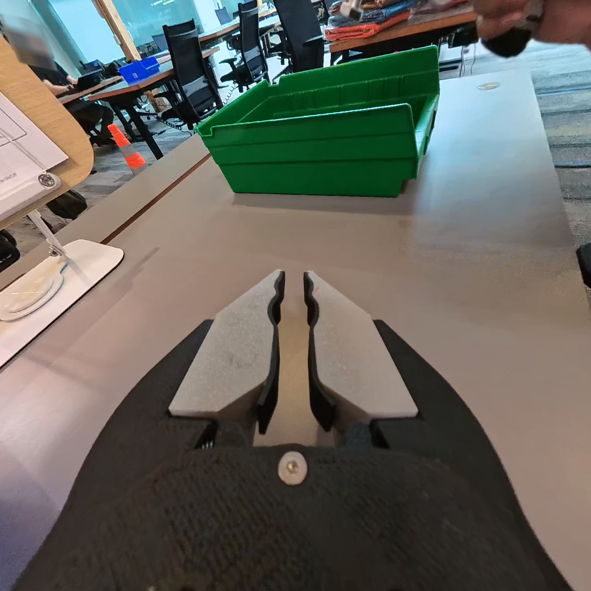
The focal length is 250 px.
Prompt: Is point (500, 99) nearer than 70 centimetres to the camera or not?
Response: Yes.

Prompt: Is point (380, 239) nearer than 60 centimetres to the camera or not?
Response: Yes.

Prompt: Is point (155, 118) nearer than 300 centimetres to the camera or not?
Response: No.

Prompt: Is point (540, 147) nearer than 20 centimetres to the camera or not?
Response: No.

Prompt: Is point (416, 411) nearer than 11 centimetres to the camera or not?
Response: Yes.

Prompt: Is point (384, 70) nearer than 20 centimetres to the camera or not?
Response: No.

